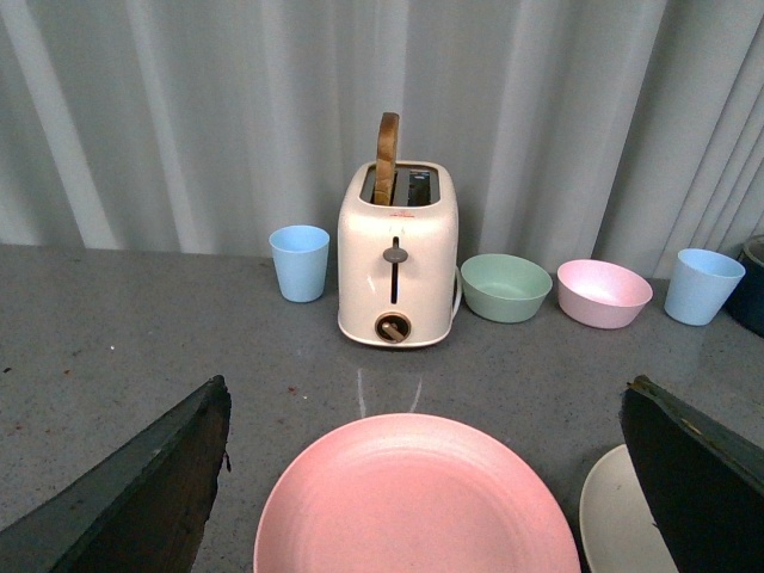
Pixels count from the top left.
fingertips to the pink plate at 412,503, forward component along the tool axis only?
178mm.
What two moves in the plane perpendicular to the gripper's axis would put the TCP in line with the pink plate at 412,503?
17mm to the right, 279mm down.
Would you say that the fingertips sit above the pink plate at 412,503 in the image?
Yes.
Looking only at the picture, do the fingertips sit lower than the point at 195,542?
No.
